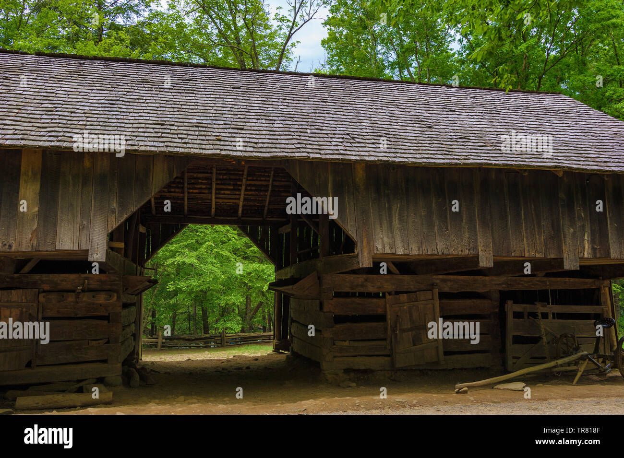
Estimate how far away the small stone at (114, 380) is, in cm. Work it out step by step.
Opposite edges: (103, 381), (122, 381)
Actual span ≈ 36.7 cm
Apparent span = 122 - 103 = 19 px
Focal length ≈ 470 px
Depth = focal length · actual span / apparent span = 470 · 36.7 / 19 = 907.8 cm
